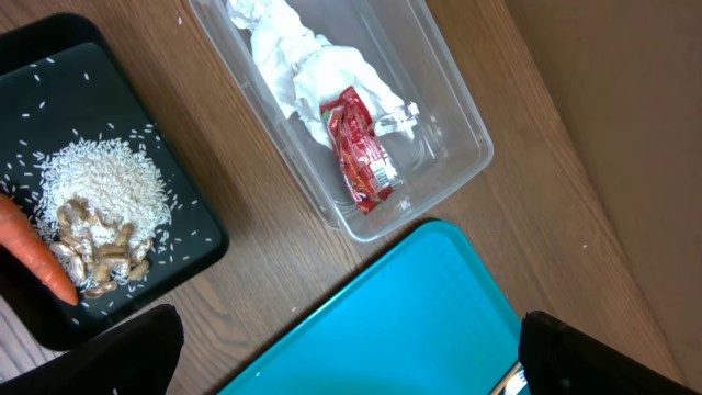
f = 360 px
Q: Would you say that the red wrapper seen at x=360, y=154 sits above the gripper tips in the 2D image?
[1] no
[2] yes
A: [2] yes
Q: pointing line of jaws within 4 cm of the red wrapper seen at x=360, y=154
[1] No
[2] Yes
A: [1] No
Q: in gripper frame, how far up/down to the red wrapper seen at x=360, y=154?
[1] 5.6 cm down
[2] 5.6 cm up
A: [1] 5.6 cm down
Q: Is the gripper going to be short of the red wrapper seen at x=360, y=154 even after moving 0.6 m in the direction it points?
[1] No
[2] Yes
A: [1] No
